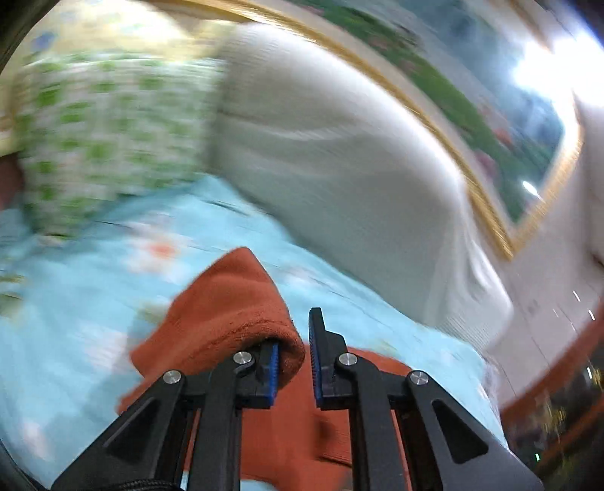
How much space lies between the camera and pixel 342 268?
1.797 feet

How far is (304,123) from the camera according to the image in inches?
15.98

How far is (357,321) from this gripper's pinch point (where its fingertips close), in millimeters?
406

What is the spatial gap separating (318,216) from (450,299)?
60.1 centimetres

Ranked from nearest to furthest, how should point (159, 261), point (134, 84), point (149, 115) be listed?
1. point (134, 84)
2. point (149, 115)
3. point (159, 261)

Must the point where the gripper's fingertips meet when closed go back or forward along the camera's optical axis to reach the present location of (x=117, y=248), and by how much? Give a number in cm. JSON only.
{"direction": "forward", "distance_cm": 12.4}

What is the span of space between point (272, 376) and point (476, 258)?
0.929 m

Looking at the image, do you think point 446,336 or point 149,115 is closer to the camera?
point 149,115

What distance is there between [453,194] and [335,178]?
0.914 feet

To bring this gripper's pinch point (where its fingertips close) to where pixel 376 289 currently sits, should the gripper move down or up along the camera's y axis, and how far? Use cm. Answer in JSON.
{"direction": "down", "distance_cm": 6.1}

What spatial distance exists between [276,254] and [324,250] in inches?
4.95

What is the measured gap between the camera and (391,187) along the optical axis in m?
0.442

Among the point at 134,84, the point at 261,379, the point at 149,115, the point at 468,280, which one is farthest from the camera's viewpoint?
the point at 468,280

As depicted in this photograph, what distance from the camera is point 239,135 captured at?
0.427 m

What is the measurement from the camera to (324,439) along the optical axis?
8.86 inches

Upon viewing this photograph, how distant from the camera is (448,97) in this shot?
50.3cm

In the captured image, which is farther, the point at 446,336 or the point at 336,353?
the point at 446,336

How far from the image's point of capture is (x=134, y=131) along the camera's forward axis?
0.706 feet

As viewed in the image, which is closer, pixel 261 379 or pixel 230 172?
pixel 261 379

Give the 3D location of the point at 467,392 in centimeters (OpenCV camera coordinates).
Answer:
(64.4, 52.9, 59.4)

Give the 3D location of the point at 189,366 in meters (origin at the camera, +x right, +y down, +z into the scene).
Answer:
(-0.053, 0.055, 0.096)

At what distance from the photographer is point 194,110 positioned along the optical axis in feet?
0.941

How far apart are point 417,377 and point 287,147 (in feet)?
1.474

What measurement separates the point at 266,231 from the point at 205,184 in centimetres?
16.6

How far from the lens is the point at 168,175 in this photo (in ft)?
1.146

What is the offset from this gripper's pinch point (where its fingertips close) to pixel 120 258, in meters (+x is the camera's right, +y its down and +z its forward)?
(-0.240, -0.028, 0.120)

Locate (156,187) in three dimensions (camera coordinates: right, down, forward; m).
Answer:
(-0.247, -0.114, 0.344)
